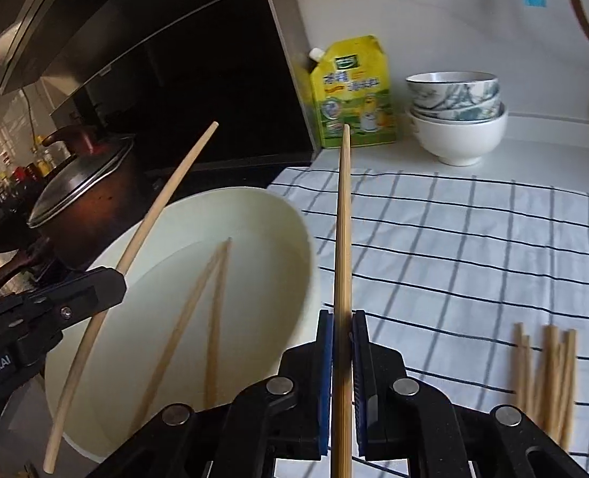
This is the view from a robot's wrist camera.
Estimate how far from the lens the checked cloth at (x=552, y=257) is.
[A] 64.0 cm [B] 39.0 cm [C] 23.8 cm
[C] 23.8 cm
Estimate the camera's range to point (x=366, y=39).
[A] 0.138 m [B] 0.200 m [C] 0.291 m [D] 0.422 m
[D] 0.422 m
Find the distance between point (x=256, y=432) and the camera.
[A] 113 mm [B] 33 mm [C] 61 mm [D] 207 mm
[C] 61 mm
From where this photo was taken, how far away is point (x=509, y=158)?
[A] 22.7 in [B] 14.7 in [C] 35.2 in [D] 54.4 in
[B] 14.7 in
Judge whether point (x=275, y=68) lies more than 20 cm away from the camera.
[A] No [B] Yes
[B] Yes
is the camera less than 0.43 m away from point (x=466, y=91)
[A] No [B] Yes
[B] Yes
